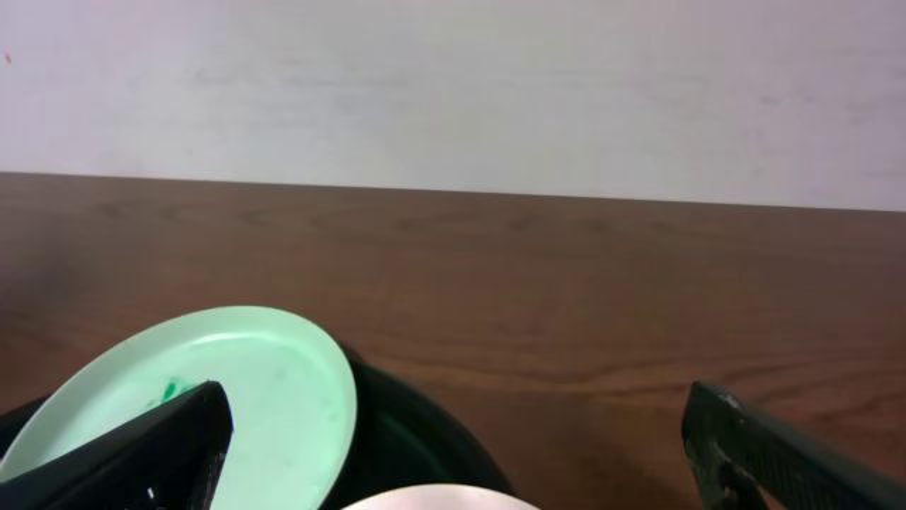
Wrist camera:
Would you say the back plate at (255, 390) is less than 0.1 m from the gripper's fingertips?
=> no
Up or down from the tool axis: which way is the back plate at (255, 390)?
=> down
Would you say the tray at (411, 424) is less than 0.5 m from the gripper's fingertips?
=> yes
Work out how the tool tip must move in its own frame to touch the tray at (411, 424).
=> 0.025 m left; 0.149 m down; 0.148 m forward
